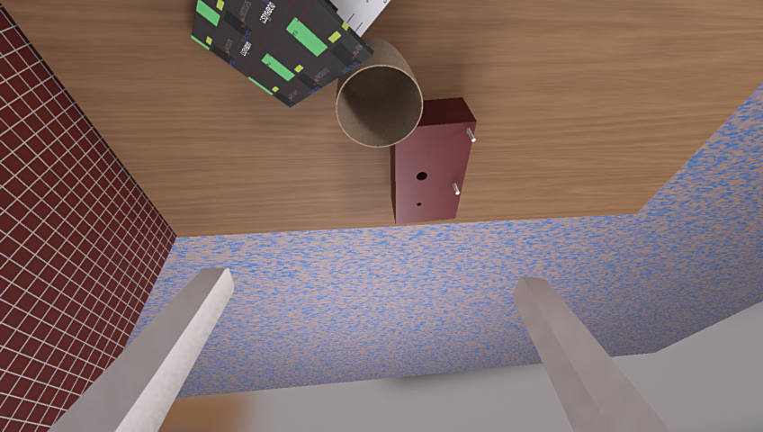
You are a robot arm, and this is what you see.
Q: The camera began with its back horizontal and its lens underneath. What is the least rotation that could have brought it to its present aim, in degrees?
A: 48
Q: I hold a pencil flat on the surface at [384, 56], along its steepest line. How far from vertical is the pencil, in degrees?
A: 1
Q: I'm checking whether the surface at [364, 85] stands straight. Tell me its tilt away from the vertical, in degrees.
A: 90
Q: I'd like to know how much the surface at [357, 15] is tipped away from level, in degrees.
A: 0
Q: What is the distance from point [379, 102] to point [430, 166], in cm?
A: 12.3
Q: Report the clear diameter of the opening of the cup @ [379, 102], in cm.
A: 9.6
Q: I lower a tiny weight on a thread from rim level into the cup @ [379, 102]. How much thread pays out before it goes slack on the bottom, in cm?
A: 11.1
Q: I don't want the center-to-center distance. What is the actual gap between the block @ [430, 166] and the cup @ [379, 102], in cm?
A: 0.7
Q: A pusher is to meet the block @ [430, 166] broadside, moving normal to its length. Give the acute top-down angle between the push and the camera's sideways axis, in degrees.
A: 3
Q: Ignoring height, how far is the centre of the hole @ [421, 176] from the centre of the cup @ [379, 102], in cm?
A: 15.4
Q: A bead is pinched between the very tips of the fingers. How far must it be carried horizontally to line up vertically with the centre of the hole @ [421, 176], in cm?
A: 23.7
